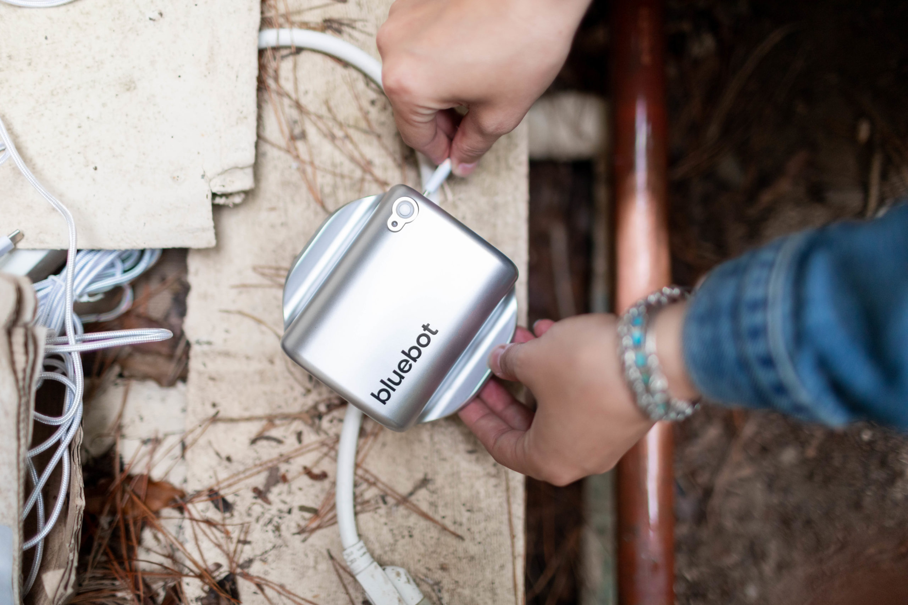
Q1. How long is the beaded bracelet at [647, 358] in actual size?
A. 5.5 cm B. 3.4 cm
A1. A

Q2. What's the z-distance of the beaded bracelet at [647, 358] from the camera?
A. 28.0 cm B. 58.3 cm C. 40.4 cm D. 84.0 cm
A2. A

